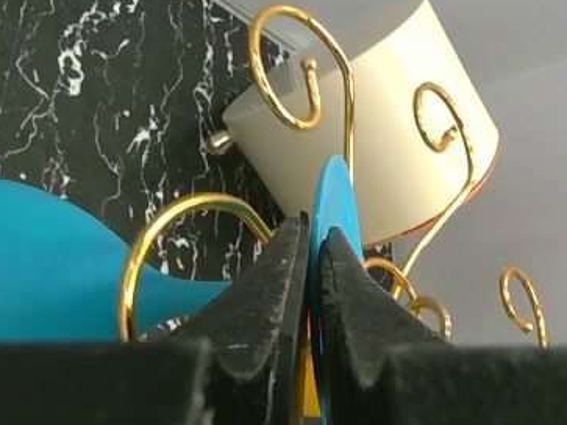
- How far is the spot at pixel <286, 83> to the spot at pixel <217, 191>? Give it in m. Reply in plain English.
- Straight-line distance, the spot at pixel <286, 83> to the spot at pixel <217, 191>: 0.141 m.
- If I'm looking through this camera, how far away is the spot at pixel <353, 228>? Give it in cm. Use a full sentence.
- In this image, the depth of the spot at pixel <353, 228> is roughly 17.0 cm.
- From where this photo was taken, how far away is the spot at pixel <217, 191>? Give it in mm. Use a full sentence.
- From where the picture was taken, the spot at pixel <217, 191> is about 646 mm away.
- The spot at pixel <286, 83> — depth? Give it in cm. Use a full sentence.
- The distance from the camera to the spot at pixel <286, 83> is 57.5 cm.
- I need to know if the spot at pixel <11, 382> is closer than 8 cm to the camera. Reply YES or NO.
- YES
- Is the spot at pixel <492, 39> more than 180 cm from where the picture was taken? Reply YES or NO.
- NO
